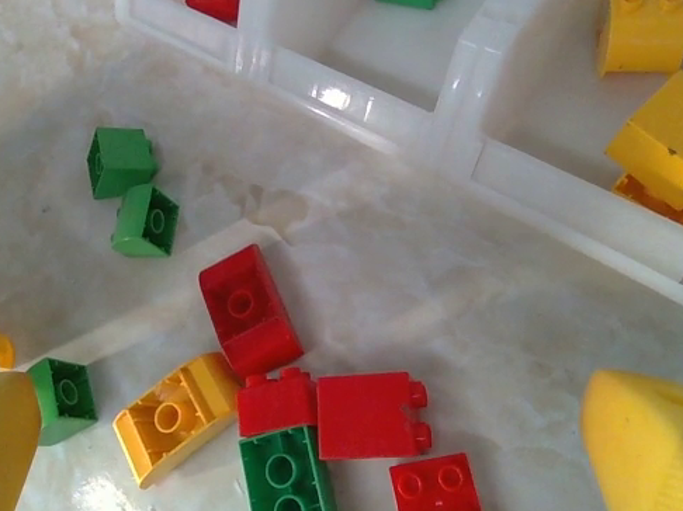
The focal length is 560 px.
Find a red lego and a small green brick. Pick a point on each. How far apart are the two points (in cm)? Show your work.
Red lego: at (366, 410), depth ≈ 22.2 cm
Small green brick: at (65, 399), depth ≈ 27.0 cm
Difference across the image ≈ 14.4 cm
Depth difference = 27.0 − 22.2 = 4.8 cm
Distance = √(difference across the image² + depth difference²) = √(14.4² + 4.8²) = 15.2 cm
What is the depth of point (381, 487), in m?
0.236
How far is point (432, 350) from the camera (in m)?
0.254
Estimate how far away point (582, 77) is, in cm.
28.7
